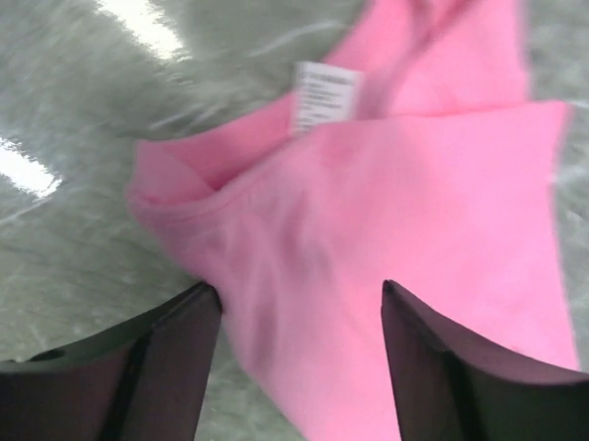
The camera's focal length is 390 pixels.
In the photo, do the fingertips sit to the right or to the left of the pink cloth located at column 424, row 194?
Left.

Which way, left or right, should the pink cloth located at column 424, row 194 be dragged across the image to reach the white tag?
Left.

would the gripper's fingertips end up short of the white tag after going 2.1 inches forward?
Yep.

